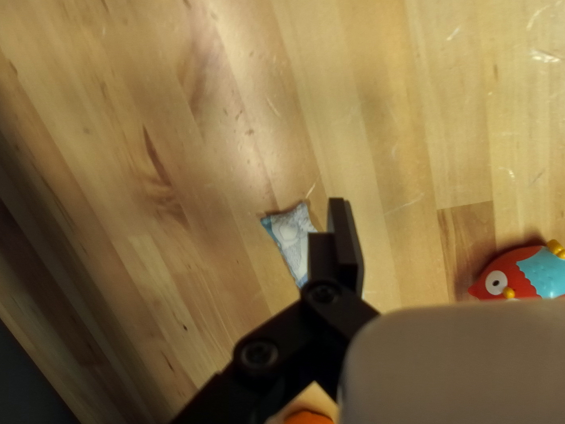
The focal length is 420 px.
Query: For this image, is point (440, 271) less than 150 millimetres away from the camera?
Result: no
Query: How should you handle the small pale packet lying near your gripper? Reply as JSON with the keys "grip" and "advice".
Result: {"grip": "gentle", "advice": "Close the fingers slowly around the middle and avoid squeezing hard or tearing it."}
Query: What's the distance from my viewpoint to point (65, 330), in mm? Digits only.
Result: 395
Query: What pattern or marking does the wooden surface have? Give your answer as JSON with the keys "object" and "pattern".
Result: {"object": "wooden surface", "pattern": "wood grain in long strips of lighter and darker brown"}
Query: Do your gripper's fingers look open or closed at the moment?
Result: They look closed
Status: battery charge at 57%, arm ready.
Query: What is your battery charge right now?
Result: My battery charge is at 57%.
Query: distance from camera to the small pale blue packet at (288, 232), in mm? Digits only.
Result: 290
